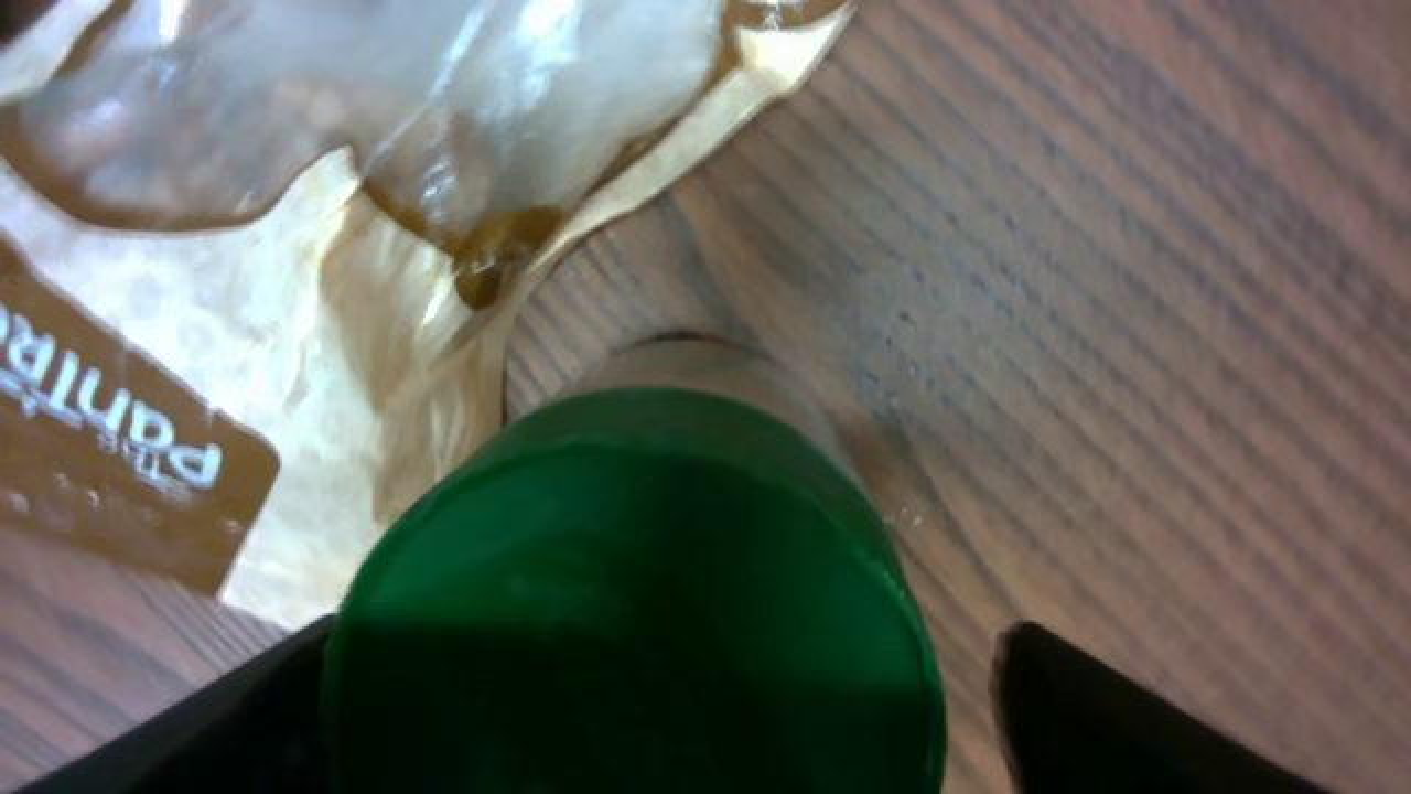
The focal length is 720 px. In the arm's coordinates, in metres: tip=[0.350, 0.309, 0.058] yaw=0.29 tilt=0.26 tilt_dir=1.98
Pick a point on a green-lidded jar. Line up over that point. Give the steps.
Green-lidded jar: at (629, 618)
Spot straight below the gripper: (697, 656)
Error right in the picture ≈ -0.005 m
Error up in the picture ≈ 0.017 m
Picture right, in the arm's axes = (cos(yaw), sin(yaw)) = (cos(0.29), sin(0.29)) = (0.958, 0.286)
Picture up, in the arm's axes = (-sin(yaw), cos(yaw)) = (-0.286, 0.958)
Move = error right · picture right + error up · picture up = -0.005 · (0.958, 0.286) + 0.017 · (-0.286, 0.958) = (-0.010, 0.015) m
Target = tip + move = (0.350, 0.309) + (-0.010, 0.015) = (0.340, 0.324) m
Distance to move = √((-0.010)² + 0.015²) = 0.018 m
Lined up already (within 0.02 m)? 0.018 < 0.02, so yes
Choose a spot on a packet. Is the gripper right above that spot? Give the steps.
Packet: at (296, 201)
Spot straight below the gripper: (697, 656)
Error right in the picture ≈ -0.065 m
Error up in the picture ≈ 0.061 m
Picture right, in the arm's axes = (cos(yaw), sin(yaw)) = (cos(0.29), sin(0.29)) = (0.958, 0.286)
Picture up, in the arm's axes = (-sin(yaw), cos(yaw)) = (-0.286, 0.958)
Move = error right · picture right + error up · picture up = -0.065 · (0.958, 0.286) + 0.061 · (-0.286, 0.958) = (-0.080, 0.040) m
Target = tip + move = (0.350, 0.309) + (-0.080, 0.040) = (0.270, 0.349) m
Distance to move = √((-0.080)² + 0.040²) = 0.089 m
Lined up (within 0.02 m)? 0.089 ≥ 0.02, so no
